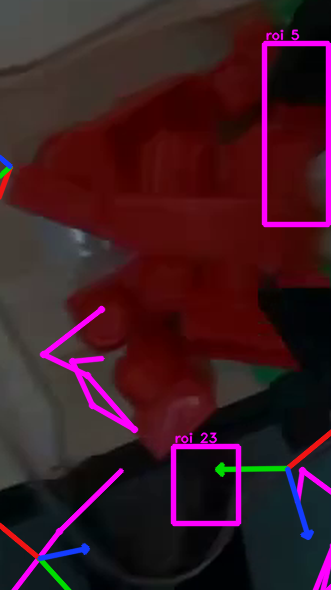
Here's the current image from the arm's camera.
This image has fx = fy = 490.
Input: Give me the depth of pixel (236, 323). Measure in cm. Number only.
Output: 19.2
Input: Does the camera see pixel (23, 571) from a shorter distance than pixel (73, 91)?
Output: No
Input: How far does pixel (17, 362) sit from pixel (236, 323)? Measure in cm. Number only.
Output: 12.3
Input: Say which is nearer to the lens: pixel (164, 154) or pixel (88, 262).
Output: pixel (164, 154)
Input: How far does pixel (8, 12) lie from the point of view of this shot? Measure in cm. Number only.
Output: 21.7
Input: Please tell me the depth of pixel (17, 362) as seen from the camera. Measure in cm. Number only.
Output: 25.6
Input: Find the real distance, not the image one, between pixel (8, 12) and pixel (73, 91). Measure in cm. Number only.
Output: 4.7
